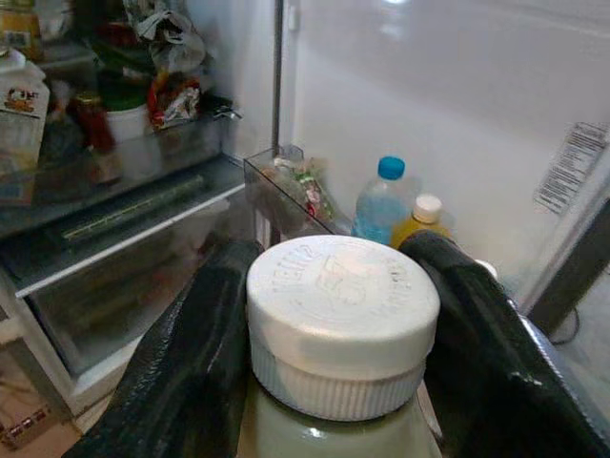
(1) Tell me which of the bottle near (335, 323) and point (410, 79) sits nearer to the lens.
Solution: Going with the bottle near (335, 323).
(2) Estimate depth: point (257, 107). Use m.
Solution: About 0.753 m from the camera.
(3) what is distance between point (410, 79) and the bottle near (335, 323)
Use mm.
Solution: Roughly 470 mm in a straight line.
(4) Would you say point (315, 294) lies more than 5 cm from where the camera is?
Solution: yes
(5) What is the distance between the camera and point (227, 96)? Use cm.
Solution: I'd say 79.3 cm.
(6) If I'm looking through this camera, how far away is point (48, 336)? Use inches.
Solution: 25.3 in.
